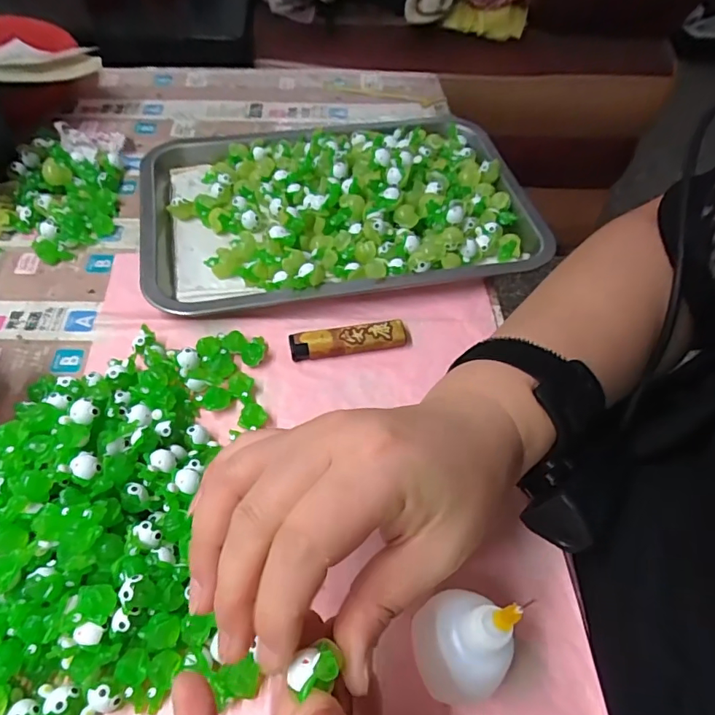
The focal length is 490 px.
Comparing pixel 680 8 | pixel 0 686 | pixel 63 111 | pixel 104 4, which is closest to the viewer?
pixel 0 686

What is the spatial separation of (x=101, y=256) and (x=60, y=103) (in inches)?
8.36

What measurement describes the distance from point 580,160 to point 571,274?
971mm

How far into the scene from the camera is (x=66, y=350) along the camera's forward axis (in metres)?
0.332

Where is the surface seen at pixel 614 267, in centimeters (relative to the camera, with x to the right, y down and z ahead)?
(15.1, -5.1, 31.3)

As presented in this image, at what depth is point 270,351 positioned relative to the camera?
1.130ft

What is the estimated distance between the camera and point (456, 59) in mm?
973

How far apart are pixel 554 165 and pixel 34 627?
1224mm

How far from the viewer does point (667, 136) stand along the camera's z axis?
1472mm

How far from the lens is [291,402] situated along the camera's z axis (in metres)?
0.321

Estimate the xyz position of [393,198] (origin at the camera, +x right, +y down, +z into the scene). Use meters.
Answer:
(0.027, -0.122, 0.409)

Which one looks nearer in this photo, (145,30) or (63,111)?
(63,111)

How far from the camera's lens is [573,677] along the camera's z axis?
0.759 feet

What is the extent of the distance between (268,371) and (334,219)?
0.143m

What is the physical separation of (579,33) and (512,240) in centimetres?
82.7

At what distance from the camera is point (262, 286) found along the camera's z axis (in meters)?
0.366

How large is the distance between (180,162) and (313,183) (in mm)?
122

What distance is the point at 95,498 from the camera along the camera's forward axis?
238 mm

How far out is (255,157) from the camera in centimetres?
45.2

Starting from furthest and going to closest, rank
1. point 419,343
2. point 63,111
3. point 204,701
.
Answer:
1. point 63,111
2. point 419,343
3. point 204,701

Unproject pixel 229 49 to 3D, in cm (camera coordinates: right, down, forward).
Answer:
(-23.4, -54.7, 94.9)

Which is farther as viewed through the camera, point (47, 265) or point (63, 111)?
point (63, 111)

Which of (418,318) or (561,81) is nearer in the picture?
(418,318)
